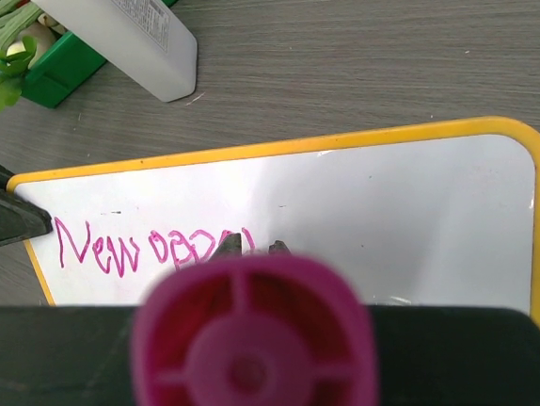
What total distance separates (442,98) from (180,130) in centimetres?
24.9

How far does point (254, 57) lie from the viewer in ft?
1.21

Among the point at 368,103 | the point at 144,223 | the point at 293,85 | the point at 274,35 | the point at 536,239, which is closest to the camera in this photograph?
the point at 536,239

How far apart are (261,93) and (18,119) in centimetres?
40.7

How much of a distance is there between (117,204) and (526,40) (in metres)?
0.30

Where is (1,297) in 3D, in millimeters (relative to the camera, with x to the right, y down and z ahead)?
(-327, 115, 437)

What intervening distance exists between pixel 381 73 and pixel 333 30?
68mm

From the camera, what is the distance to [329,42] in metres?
0.34

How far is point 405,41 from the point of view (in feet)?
1.00

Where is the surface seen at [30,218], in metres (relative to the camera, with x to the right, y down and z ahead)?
(-0.151, 0.009, 0.227)

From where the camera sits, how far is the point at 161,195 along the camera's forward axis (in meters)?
0.19

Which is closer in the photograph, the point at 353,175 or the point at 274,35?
the point at 353,175

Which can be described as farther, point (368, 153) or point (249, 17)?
point (249, 17)

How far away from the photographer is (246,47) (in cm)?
37.9

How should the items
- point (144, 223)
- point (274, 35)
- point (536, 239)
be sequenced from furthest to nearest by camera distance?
point (274, 35), point (144, 223), point (536, 239)

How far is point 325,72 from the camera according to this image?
33.0 cm

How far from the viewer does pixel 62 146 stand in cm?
46.9

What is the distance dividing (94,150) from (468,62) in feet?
1.31

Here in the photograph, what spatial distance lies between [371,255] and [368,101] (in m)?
0.19

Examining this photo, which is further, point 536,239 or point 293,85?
point 293,85

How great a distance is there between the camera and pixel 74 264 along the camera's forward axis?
0.24 meters

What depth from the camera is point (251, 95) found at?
0.36 m

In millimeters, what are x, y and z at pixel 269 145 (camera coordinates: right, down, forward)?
(0, -24, 157)
